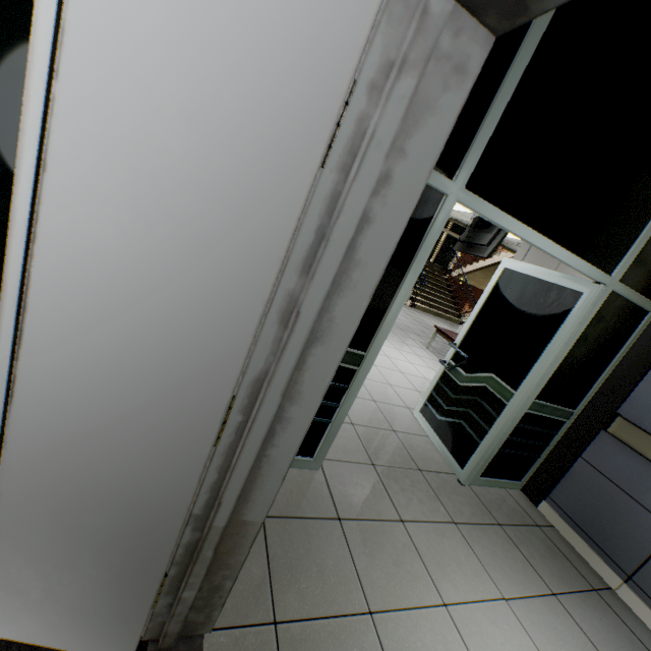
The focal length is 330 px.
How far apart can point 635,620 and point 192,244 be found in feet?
12.1

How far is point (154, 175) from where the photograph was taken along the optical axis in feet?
2.08

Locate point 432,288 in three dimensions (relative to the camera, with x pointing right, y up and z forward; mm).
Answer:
(4343, 1502, 13172)

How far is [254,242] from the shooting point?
0.68 m

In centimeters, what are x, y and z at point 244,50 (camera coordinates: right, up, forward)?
(-14, 49, 57)

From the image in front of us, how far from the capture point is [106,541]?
0.94 m

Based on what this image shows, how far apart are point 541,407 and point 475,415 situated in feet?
1.76

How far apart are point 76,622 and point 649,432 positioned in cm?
366

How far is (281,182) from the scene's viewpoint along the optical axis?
2.12 feet

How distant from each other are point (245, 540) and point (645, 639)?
2.94m

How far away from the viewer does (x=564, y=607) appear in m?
2.13

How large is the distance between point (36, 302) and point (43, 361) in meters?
0.14

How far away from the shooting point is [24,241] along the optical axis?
654mm

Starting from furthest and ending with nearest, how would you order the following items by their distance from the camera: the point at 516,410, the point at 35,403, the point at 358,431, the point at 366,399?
the point at 366,399, the point at 358,431, the point at 516,410, the point at 35,403

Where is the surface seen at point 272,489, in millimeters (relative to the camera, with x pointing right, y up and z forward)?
(-174, -535, 1061)

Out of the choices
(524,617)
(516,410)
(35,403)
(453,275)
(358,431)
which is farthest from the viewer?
(453,275)

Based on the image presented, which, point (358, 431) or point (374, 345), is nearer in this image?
point (374, 345)

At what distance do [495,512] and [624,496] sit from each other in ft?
3.16

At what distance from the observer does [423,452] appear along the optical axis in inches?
125

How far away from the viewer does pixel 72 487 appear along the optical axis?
874 millimetres

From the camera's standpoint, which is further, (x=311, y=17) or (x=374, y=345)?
(x=374, y=345)

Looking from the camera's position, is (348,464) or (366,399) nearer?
(348,464)

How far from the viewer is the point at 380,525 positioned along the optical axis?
2.13 meters
